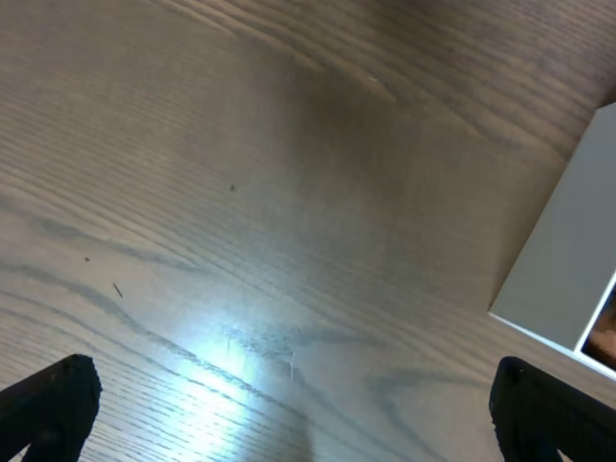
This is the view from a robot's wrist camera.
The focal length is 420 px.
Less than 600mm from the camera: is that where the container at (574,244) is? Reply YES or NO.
YES
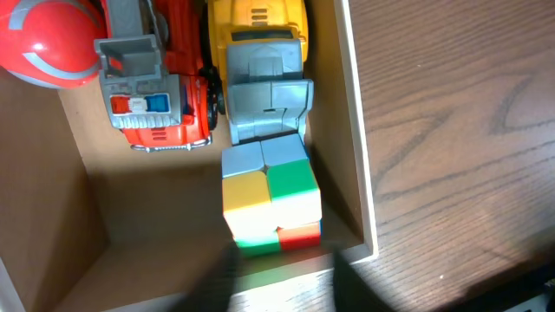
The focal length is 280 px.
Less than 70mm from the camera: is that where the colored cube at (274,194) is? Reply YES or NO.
NO
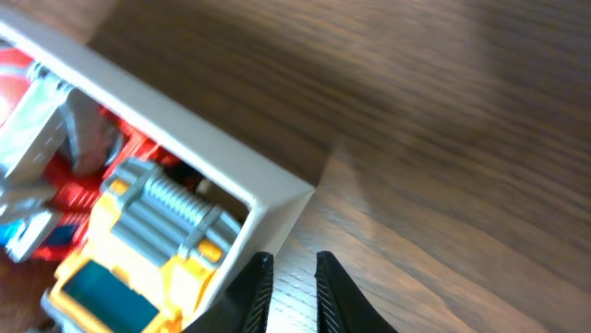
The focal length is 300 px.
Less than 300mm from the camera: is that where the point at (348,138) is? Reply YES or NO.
YES
